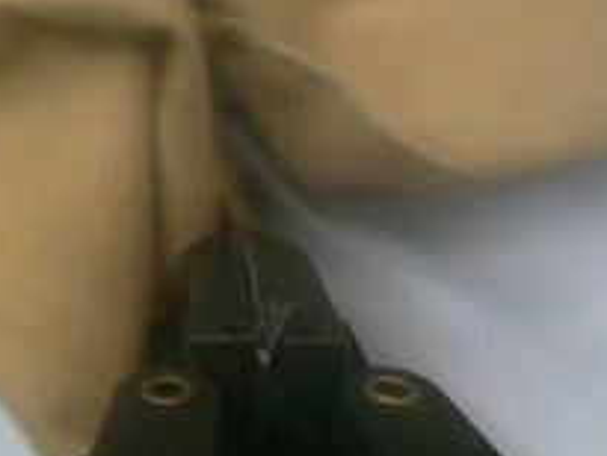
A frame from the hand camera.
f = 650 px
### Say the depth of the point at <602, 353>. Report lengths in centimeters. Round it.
16cm

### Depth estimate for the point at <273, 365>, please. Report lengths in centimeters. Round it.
8cm

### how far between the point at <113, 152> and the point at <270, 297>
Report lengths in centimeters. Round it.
4cm

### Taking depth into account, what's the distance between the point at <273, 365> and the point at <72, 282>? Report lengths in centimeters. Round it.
4cm

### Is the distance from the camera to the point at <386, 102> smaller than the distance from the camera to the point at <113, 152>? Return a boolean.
False

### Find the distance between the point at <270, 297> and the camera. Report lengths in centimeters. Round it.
9cm

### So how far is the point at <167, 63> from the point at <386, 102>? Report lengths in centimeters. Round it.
6cm

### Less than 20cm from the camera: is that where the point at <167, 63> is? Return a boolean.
True

